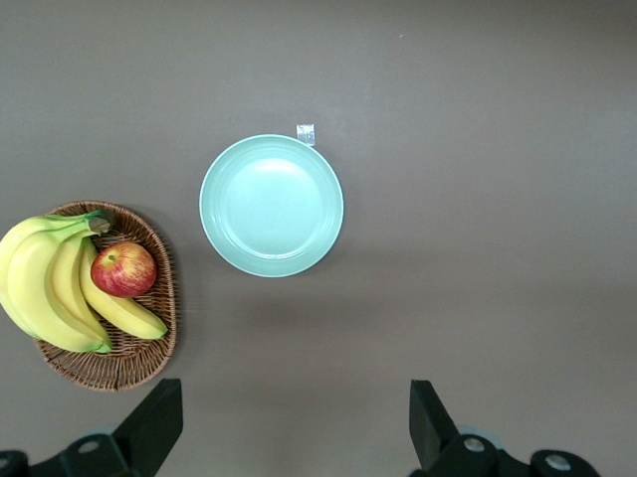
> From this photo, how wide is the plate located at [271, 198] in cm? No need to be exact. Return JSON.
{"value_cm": 20}
